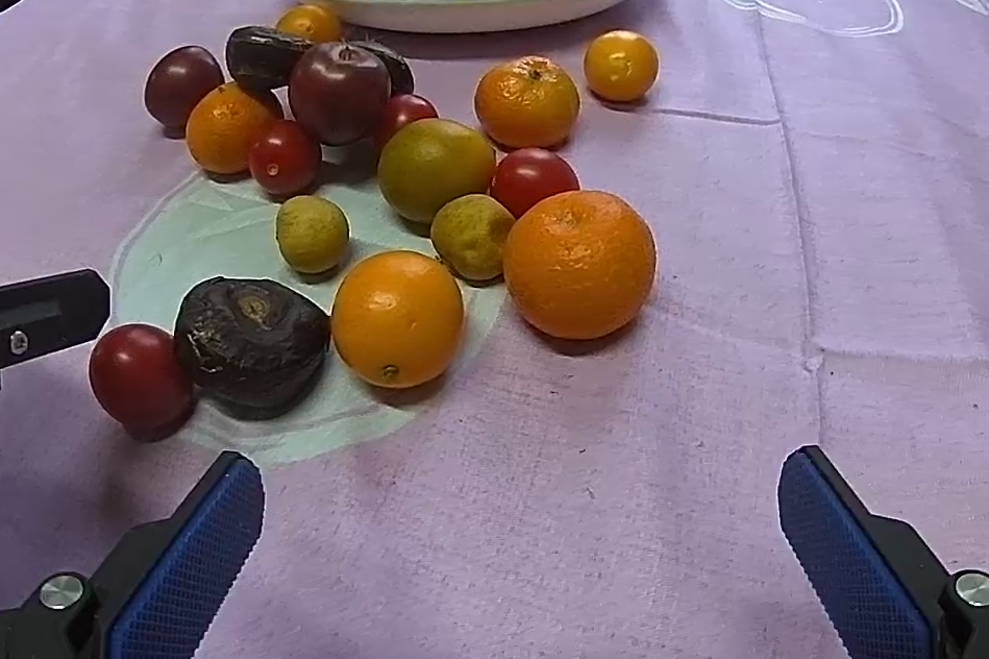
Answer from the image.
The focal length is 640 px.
Q: Which would a vertical shutter slit moving right-to-left across the frame expose first, the orange fruit at 582,253 or the red tomato at 136,375?
A: the orange fruit
Q: Is it false that the small yellow fruit at 310,225 sits right of the photo's centre?
A: yes
Q: Suppose this photo were printed on window glass so it reads correctly from indoors. Seen from outdoors, is the red tomato at 136,375 to the right or left of the small yellow fruit at 310,225?
A: right
